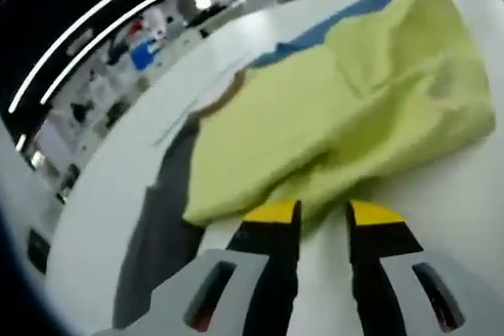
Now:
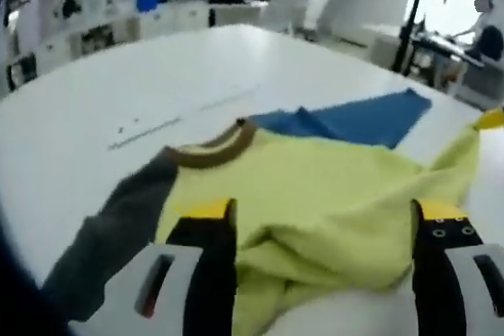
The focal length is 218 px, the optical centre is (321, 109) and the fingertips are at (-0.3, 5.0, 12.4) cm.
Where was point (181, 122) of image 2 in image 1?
[198, 102]
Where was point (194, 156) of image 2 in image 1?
[207, 108]
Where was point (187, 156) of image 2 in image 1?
[203, 110]
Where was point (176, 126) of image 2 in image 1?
[195, 104]
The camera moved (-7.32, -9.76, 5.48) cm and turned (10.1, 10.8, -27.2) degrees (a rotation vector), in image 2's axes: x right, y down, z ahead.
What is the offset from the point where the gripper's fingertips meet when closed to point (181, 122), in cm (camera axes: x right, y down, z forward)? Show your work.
Match in image 1: (198, 102)
Lens distortion: too large to triangulate
Depth: about 27.1 cm
Right of the camera: about -20.5 cm
Down from the camera: about 2.0 cm
From the fingertips = (right, down, depth) - fingertips = (-20.5, 2.0, 27.1) - (-0.3, 5.0, 12.4) = (-20.2, -3.0, 14.7) cm
Between the fingers? no
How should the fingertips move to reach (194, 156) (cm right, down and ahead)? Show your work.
Match in image 1: (207, 108)
Lens distortion: too large to triangulate
Depth: about 20.7 cm
Right of the camera: about -14.1 cm
Down from the camera: about 5.2 cm
From the fingertips = (right, down, depth) - fingertips = (-14.1, 5.2, 20.7) - (-0.3, 5.0, 12.4) = (-13.8, 0.2, 8.3) cm
Between the fingers? no
